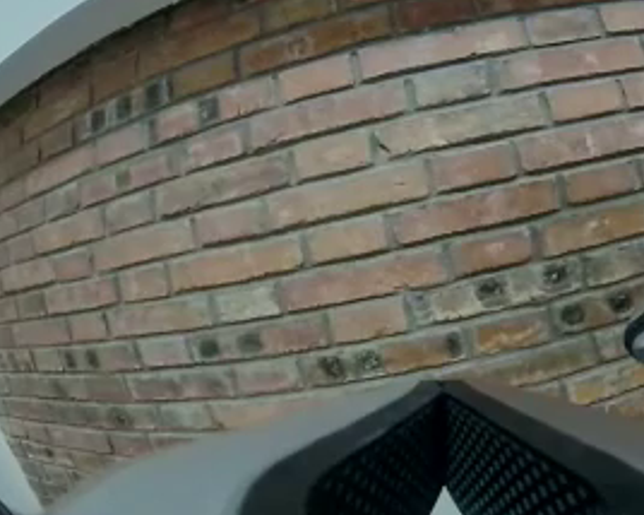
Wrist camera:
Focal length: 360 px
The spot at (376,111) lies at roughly 46.7 cm from the camera.
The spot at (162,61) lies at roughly 56.0 cm from the camera.
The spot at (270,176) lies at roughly 52.5 cm from the camera.
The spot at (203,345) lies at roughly 60.2 cm from the camera.
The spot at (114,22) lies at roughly 50.3 cm from the camera.
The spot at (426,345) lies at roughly 49.2 cm from the camera.
